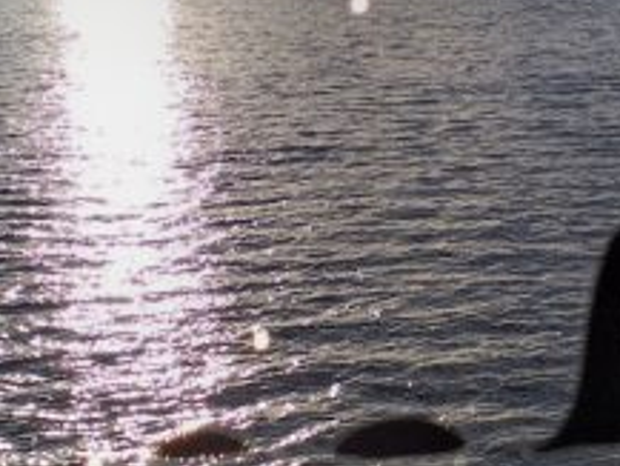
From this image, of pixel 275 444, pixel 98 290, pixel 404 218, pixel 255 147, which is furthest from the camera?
pixel 255 147

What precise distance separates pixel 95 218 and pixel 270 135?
21696mm

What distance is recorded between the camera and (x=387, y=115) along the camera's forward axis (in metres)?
72.4

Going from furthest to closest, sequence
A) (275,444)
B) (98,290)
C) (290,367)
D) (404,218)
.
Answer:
1. (404,218)
2. (98,290)
3. (290,367)
4. (275,444)

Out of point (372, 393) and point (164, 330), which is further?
point (164, 330)

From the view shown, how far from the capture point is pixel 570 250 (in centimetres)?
3866

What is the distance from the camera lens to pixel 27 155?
200 feet

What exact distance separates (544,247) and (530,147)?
66.8 ft

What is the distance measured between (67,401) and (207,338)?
4.92 metres

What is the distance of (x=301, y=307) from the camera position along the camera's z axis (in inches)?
1304

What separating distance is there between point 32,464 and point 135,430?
2.15 metres

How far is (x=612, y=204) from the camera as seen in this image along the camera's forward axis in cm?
4569

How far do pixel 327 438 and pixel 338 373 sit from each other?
3.90 m

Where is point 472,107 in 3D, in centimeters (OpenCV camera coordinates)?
(847, -653, 7526)

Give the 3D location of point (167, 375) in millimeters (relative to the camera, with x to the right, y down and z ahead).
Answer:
(-2688, 2701, 27799)

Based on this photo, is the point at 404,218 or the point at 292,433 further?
the point at 404,218

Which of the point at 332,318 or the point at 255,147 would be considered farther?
the point at 255,147

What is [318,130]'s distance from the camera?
67.4 m

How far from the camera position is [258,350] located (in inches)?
1161

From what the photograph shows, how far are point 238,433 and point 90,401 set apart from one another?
10.8 feet

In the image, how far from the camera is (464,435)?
23827mm

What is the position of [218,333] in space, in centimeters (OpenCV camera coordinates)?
(-191, 210, 3086)

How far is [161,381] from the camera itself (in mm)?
27413
